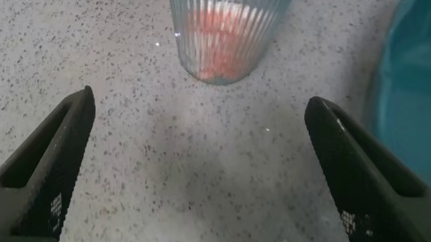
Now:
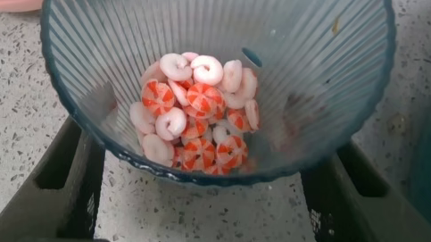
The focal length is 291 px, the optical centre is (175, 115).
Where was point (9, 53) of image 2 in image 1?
[106, 4]
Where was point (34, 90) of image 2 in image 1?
[122, 27]
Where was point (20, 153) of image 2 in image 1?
[112, 64]
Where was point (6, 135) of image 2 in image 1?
[103, 53]
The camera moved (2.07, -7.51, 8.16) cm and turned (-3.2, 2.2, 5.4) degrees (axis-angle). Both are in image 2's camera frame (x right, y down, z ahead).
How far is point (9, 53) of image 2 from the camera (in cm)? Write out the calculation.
In image 1: (106, 4)
Lens distortion: small
With the camera's turn undone = (106, 4) rotated by (3.2, -2.2, -5.4) degrees = (81, -9)
Parallax in x = 81 - 9 = 72 px
Pixels from centre = 81 - 175 = -94 px
Depth = (focal length × move right - pixels from centre × move ahead) / parallax = (291 × 2.07 - (-94) × 8.16) / 72 = (602.37 - (-767.04)) / 72 = 1369.41 / 72 = 19.0 cm
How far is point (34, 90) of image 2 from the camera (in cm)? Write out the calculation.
In image 1: (122, 27)
Lens distortion: small
With the camera's turn undone = (122, 27) rotated by (3.2, -2.2, -5.4) degrees = (100, 14)
Parallax in y = 14 - 90 = -76 px
Pixels from centre = 14 - 115 = -101 px
Depth = (focal length × move down - pixels from centre × move ahead) / parallax = (291 × (-7.51) - (-101) × 8.16) / (-76) = (-2185.41 - (-824.16)) / (-76) = -1361.25 / (-76) = 17.9 cm
